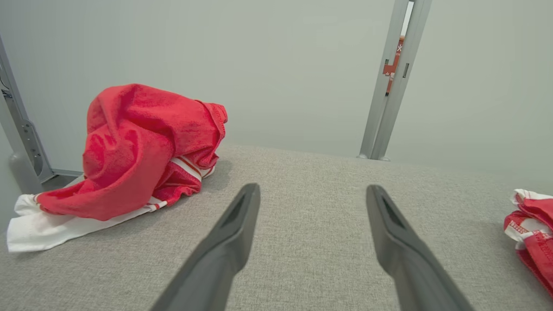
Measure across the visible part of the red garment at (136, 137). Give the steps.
Actual span ≈ 13.2 cm
Edge pixels: (117, 215), (150, 87)
Apparent span = √((150 − 117)² + (215 − 87)²) = 132 px
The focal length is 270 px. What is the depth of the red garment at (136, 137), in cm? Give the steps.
Distance from the camera = focal length × actual span / apparent span = 270 × 13.2 / 132 = 27.0 cm
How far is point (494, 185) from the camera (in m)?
0.422
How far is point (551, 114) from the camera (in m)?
0.699
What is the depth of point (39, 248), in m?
0.226
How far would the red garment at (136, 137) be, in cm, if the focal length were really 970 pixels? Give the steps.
Distance from the camera = focal length × actual span / apparent span = 970 × 13.2 / 132 = 97.0 cm
